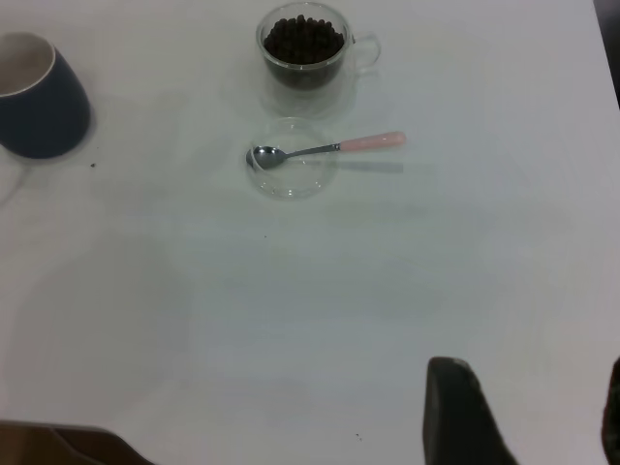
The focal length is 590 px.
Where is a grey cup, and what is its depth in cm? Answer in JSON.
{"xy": [39, 98], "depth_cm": 50.7}
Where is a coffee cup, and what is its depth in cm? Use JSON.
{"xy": [303, 49], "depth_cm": 54.2}
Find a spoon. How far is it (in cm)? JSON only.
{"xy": [334, 148], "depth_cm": 56.5}
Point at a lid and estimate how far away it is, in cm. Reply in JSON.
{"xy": [292, 176], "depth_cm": 55.6}
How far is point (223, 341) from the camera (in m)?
0.481
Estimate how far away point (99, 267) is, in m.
0.515
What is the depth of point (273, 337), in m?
0.482
